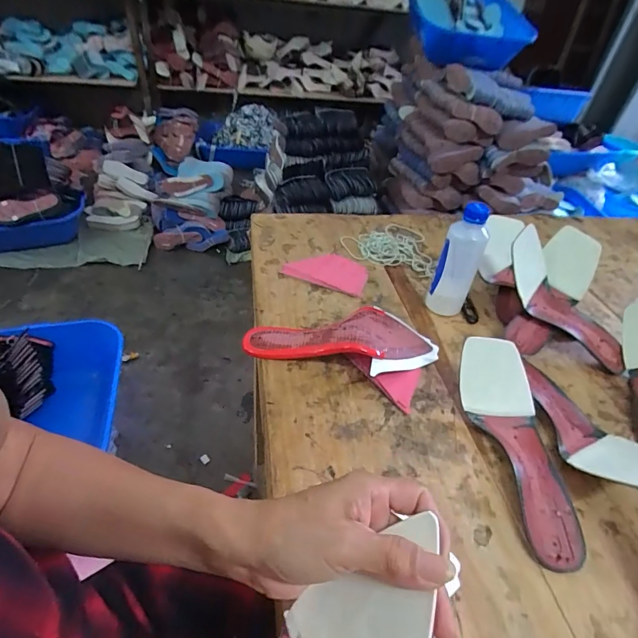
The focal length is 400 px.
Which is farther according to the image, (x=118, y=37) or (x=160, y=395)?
(x=118, y=37)

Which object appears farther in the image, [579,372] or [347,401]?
[579,372]

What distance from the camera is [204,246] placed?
1.851 metres

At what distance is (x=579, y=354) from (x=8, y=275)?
1.984 m

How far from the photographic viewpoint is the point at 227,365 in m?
1.387

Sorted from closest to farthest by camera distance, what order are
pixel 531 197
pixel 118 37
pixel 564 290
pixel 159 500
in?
1. pixel 159 500
2. pixel 564 290
3. pixel 531 197
4. pixel 118 37

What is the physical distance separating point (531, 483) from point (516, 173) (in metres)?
1.932

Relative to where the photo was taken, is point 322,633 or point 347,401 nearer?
point 322,633

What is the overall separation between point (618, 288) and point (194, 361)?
1226 mm

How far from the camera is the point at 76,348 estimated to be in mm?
1261

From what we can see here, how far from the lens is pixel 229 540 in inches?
9.16

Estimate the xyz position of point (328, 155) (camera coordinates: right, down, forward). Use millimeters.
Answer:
(46, -809, 1954)

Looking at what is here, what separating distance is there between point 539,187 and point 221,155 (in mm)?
1919

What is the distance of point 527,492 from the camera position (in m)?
0.415

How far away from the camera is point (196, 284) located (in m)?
1.746

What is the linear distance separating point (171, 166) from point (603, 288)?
2.256 metres

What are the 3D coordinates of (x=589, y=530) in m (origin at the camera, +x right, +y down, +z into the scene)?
(0.276, 0.216, 0.404)

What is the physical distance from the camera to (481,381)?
48.4 cm

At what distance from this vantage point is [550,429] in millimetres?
480

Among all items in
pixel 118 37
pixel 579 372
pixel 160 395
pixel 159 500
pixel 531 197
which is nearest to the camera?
pixel 159 500

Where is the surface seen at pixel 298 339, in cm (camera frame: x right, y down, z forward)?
(-2.7, 2.8, 53.2)

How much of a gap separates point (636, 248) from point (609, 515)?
2.440 feet

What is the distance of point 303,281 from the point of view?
0.657 meters
